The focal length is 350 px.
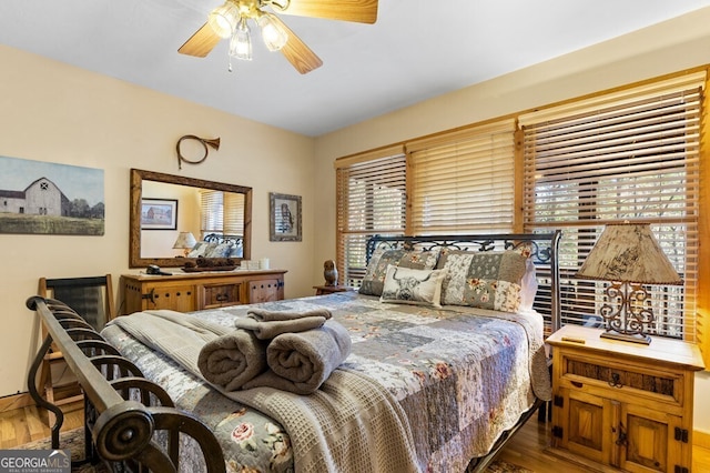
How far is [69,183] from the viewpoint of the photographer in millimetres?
2766

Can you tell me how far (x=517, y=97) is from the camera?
2846mm

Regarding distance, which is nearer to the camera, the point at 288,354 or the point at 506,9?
the point at 288,354

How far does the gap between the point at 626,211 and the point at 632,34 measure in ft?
3.90

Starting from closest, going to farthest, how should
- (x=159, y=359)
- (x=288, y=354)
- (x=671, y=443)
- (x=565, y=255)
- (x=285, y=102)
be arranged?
1. (x=288, y=354)
2. (x=159, y=359)
3. (x=671, y=443)
4. (x=565, y=255)
5. (x=285, y=102)

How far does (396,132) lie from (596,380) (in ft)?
9.08

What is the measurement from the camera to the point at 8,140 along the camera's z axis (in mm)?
2531

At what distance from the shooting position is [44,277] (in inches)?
105

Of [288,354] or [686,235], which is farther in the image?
[686,235]

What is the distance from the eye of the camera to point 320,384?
3.25 feet

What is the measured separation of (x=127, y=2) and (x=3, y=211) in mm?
1750

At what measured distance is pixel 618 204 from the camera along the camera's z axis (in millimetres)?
2346

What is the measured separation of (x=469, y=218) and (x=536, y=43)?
1394mm

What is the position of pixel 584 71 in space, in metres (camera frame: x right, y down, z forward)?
(1.67, -1.20, 2.53)

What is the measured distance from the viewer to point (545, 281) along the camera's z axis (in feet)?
8.74

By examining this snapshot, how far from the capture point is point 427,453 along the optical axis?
47.0 inches

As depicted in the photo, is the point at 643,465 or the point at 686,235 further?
the point at 686,235

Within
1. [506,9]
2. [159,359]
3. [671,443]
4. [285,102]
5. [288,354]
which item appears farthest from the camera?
[285,102]

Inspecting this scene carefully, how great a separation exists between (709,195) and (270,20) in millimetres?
2658

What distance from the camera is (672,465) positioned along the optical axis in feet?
5.31

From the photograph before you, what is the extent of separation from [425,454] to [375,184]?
3052 millimetres

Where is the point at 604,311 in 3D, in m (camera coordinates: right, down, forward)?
(1.63, 0.49, 2.27)

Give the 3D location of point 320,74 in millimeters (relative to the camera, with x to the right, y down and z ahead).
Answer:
(-296, -1367, 2938)
